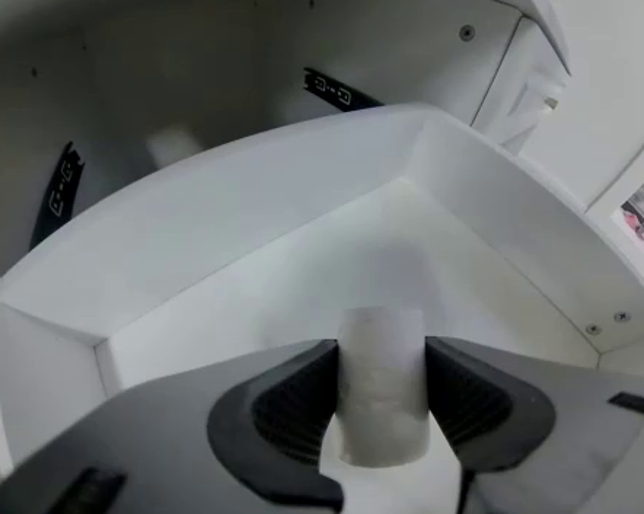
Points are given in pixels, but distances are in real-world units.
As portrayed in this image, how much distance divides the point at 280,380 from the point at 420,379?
68mm

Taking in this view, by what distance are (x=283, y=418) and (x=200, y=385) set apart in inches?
1.24

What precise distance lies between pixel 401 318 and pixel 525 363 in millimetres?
56

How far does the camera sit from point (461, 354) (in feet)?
0.257

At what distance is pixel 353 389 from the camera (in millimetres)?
100

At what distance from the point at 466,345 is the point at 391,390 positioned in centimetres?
4.2

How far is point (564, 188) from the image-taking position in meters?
0.463

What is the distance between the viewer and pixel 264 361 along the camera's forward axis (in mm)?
89

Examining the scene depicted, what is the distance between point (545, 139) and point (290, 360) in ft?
3.157

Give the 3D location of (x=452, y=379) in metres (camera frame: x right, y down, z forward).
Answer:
(0.051, 0.053, 0.076)

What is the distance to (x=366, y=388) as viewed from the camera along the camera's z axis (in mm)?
97

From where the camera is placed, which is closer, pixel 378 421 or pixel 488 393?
pixel 488 393

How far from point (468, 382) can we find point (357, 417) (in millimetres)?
55

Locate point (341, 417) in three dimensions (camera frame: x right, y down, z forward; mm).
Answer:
(6, 81, 101)

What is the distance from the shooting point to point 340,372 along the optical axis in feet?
0.350

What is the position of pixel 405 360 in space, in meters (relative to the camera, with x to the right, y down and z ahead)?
(0.037, 0.050, 0.096)

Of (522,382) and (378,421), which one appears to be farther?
(378,421)

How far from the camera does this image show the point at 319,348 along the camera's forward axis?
10.4cm

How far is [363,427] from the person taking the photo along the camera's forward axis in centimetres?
9.2

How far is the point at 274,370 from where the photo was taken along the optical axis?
8.2 cm
